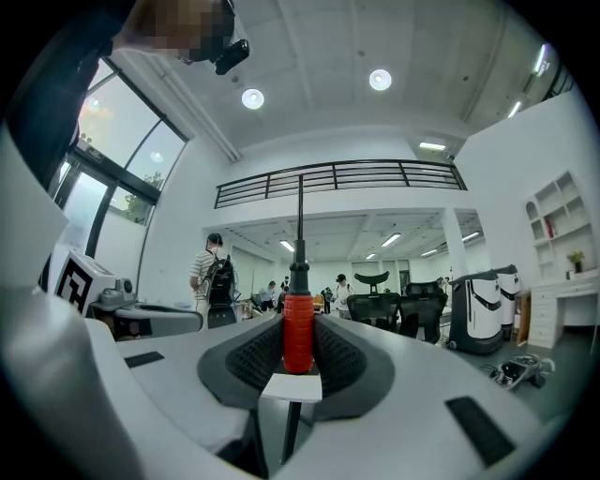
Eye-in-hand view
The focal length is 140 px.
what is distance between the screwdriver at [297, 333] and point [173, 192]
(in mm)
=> About 3411mm.
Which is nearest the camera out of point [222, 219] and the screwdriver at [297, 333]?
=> That's the screwdriver at [297, 333].
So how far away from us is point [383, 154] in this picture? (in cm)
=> I'd estimate 277.6cm.
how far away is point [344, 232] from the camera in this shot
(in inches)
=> 145.5in or so.
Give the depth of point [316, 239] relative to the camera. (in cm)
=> That's 432.7cm.
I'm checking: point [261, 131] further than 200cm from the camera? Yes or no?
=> yes
